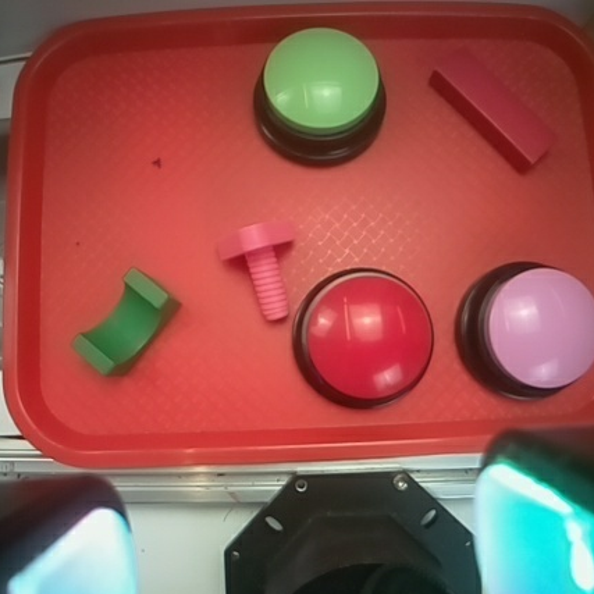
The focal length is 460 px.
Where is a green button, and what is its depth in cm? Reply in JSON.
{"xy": [319, 85], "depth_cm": 28.6}
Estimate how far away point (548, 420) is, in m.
0.295
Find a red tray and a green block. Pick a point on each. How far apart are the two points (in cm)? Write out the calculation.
Red tray: pixel (53, 419), depth ≈ 28.9 cm
Green block: pixel (125, 323), depth ≈ 28.1 cm
Gap in the image plane ≈ 8.0 cm
Depth gap = 28.9 - 28.1 = 0.8 cm
Distance = √(gap in the image plane² + depth gap²) = √(8.0² + 0.8²) = 8.0 cm
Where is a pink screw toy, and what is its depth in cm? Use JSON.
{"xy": [262, 263], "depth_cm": 28.0}
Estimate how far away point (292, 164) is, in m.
0.312
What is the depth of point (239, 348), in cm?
29.9
